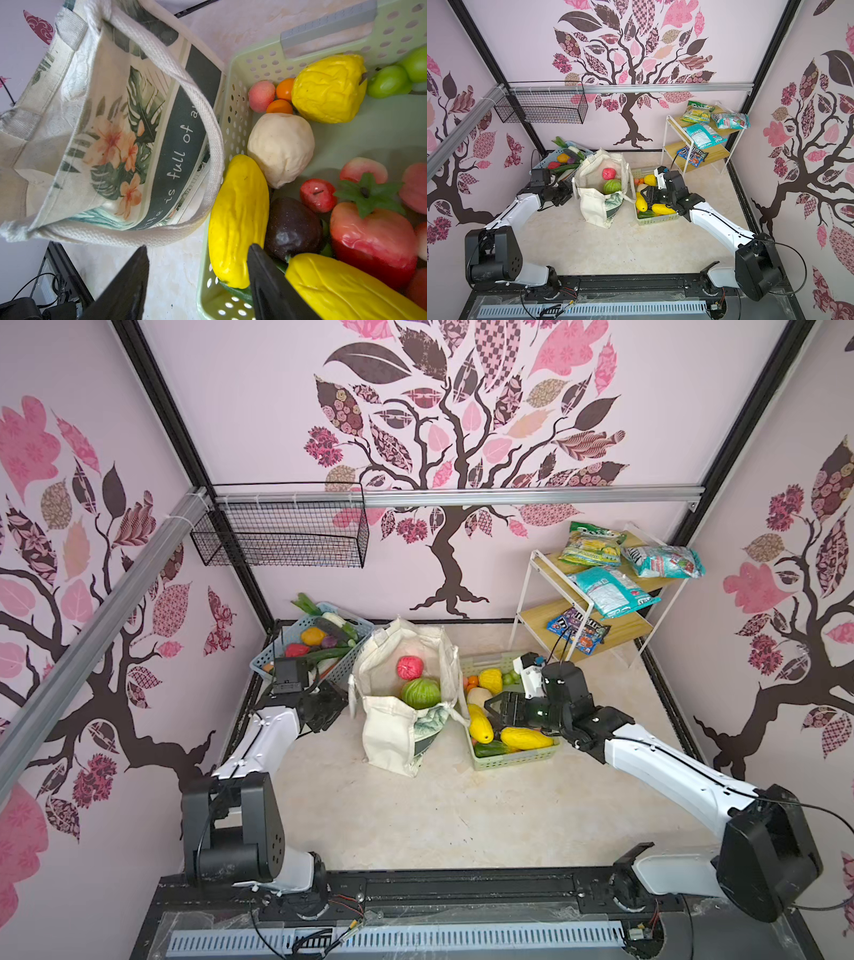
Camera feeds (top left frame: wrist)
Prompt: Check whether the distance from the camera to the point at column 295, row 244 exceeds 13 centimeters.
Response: yes

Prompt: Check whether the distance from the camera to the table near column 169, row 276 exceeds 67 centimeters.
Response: no

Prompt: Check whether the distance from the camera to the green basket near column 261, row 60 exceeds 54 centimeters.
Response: no

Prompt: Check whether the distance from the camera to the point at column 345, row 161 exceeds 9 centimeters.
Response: yes

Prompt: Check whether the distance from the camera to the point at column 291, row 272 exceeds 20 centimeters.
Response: no

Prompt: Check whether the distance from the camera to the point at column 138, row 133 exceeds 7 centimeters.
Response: yes

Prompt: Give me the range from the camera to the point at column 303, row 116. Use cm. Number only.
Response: 23.1

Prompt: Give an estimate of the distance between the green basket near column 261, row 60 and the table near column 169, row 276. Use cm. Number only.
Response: 34.3

